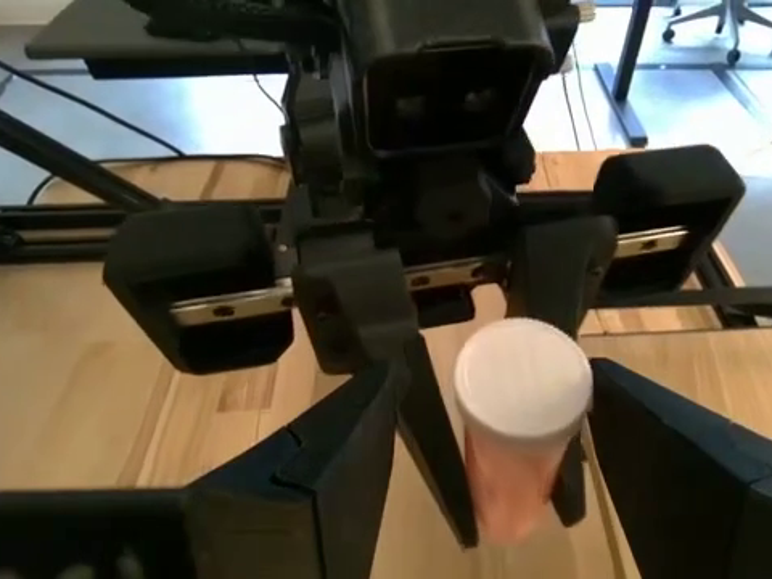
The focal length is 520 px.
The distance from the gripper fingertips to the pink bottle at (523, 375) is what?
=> Roughly 0.6 centimeters
